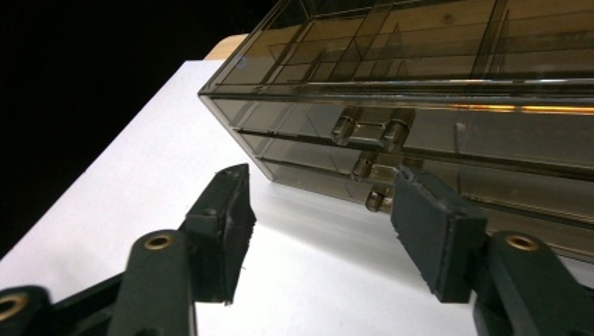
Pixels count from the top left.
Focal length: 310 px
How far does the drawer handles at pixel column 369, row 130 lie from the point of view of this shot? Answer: 14.2 centimeters.
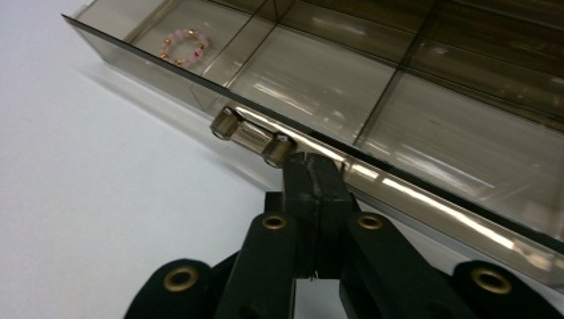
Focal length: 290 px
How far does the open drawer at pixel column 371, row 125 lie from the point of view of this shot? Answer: 12.7 centimeters.
